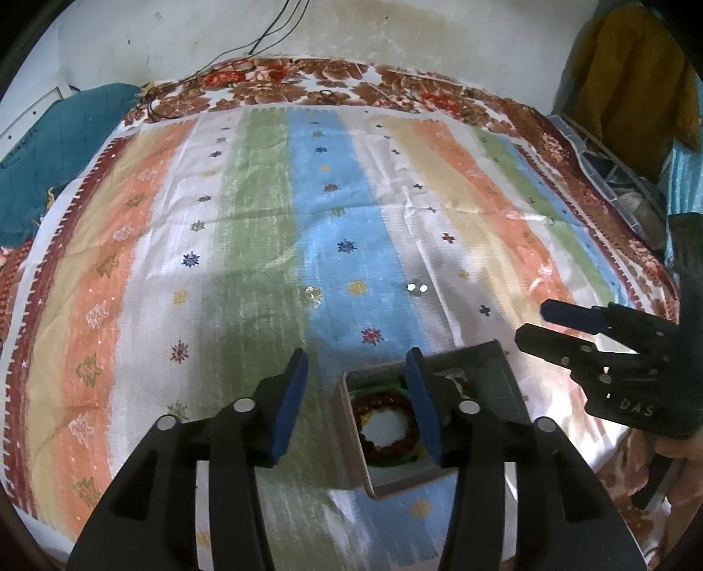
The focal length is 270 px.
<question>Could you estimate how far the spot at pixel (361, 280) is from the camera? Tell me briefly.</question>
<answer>The estimated depth of the spot at pixel (361, 280) from the camera is 29.9 cm.</answer>
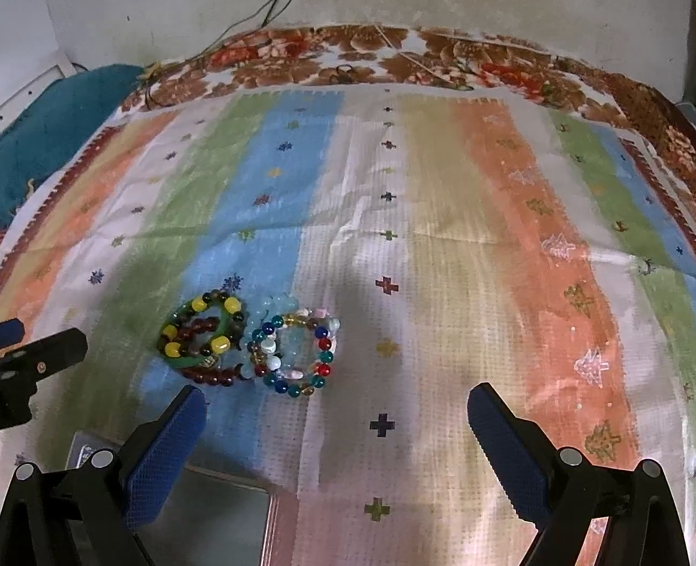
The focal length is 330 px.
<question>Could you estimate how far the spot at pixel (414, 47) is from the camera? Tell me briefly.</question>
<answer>The estimated depth of the spot at pixel (414, 47) from the camera is 61.9 cm.</answer>
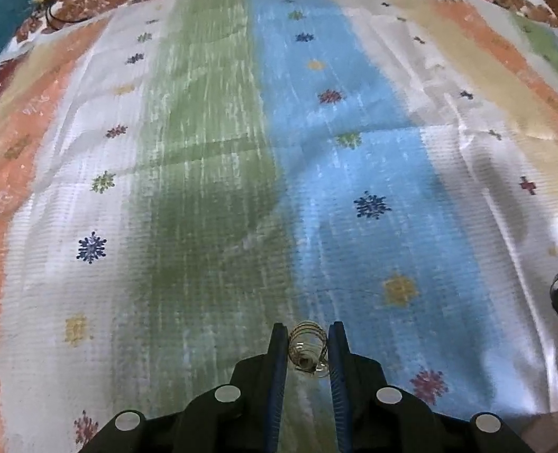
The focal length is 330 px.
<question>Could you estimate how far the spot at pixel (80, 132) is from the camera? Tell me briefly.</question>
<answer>The estimated depth of the spot at pixel (80, 132) from the camera is 25.4 cm.</answer>
